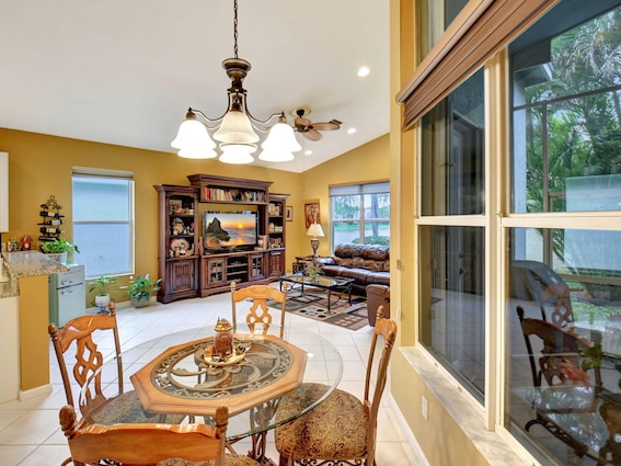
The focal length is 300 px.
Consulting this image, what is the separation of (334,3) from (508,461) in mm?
3322

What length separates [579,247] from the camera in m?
1.00

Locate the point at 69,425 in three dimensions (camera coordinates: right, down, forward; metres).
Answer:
(-0.57, 0.46, 0.70)

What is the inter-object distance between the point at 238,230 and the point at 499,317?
5.72m

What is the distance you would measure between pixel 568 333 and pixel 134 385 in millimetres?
1784

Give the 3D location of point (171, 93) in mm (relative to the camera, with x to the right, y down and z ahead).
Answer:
(-1729, -1725, 3699)

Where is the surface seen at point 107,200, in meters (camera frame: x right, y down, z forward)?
(-3.39, -0.55, 4.95)

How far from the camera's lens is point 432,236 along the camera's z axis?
206 cm

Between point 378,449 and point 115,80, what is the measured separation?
13.8 feet

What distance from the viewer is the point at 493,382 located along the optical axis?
4.41ft

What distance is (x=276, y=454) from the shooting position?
1946mm

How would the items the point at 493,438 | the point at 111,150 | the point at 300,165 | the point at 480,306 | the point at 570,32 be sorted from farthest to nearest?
the point at 300,165
the point at 111,150
the point at 480,306
the point at 493,438
the point at 570,32

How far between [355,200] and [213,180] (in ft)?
10.9

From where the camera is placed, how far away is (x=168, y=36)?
9.02ft

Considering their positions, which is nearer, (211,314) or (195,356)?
(195,356)

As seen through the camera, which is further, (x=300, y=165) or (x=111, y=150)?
(x=300, y=165)

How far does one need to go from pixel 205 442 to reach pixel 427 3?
2.69 metres

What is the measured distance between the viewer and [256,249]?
6734 millimetres

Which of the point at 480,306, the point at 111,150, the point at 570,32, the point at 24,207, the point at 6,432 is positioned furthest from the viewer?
the point at 111,150

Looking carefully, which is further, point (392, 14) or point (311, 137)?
point (311, 137)

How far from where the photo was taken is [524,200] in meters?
1.25

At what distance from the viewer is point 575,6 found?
105cm

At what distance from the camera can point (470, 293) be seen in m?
1.65
